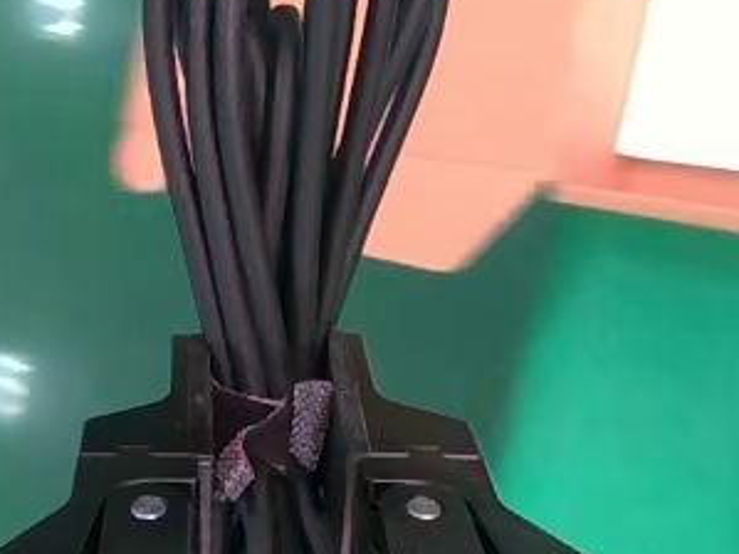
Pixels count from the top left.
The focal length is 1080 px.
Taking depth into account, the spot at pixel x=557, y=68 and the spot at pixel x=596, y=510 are 17.8 cm apart.
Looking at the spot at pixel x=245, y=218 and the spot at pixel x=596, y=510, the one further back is the spot at pixel x=596, y=510.
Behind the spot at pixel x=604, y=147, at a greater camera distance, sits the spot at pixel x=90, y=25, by 17.2 cm.
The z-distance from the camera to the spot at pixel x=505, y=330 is 47.7 cm.
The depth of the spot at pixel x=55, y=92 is 63.0 cm.
